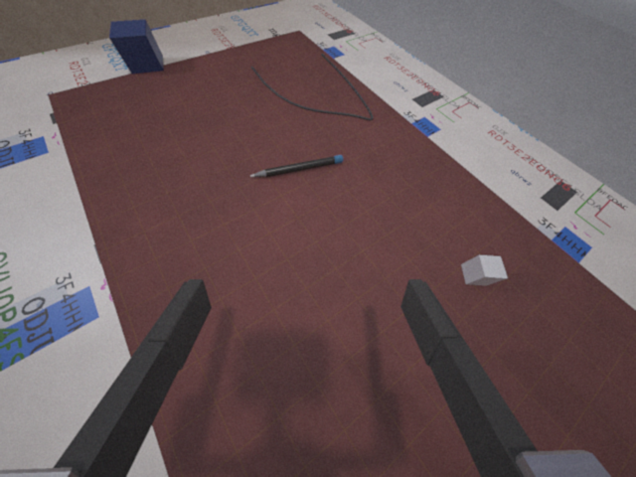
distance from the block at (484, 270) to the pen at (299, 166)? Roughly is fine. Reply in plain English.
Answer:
It's about 21 centimetres.
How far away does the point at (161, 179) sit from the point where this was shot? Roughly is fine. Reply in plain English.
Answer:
I'd say 25 centimetres.
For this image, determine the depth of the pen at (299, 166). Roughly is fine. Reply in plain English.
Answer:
26 centimetres, roughly.
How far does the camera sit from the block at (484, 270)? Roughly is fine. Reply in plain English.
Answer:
I'd say 20 centimetres.
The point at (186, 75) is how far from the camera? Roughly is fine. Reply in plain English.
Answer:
34 centimetres.
